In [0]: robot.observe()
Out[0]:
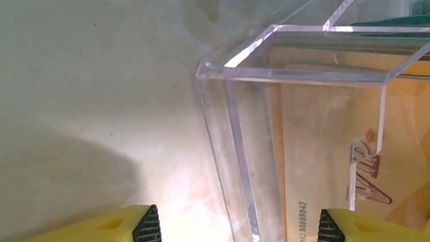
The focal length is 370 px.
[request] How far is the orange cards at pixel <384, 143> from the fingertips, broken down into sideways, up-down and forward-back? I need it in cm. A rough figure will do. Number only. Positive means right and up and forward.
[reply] (4, 1, 2)
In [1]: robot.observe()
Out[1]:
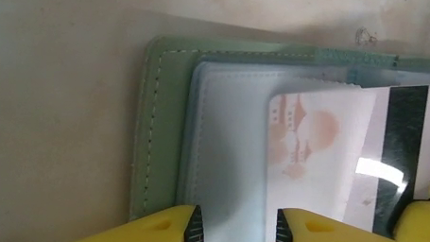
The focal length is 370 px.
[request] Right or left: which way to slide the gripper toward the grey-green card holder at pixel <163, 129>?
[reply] left
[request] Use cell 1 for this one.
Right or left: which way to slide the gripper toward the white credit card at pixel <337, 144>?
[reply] right
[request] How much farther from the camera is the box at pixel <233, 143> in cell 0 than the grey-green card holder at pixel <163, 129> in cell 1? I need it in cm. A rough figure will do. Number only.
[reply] 3
